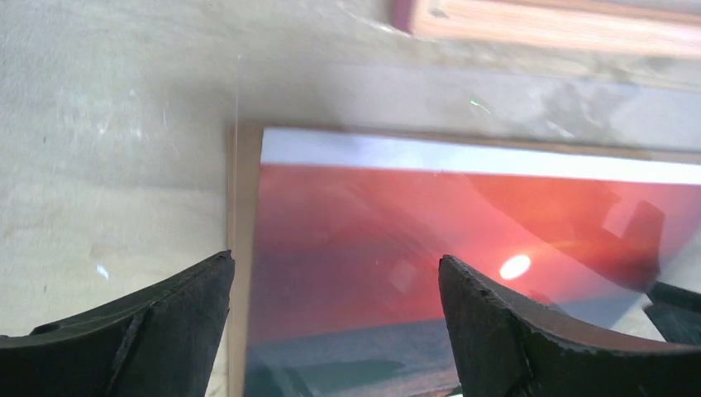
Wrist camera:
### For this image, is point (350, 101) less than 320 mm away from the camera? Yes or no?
yes

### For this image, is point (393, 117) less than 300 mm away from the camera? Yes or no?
yes

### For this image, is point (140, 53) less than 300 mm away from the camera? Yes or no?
yes

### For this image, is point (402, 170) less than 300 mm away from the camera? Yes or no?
yes

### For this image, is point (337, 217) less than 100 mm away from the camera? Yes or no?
no

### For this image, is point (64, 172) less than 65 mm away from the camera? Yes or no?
no

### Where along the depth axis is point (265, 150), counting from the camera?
168 mm

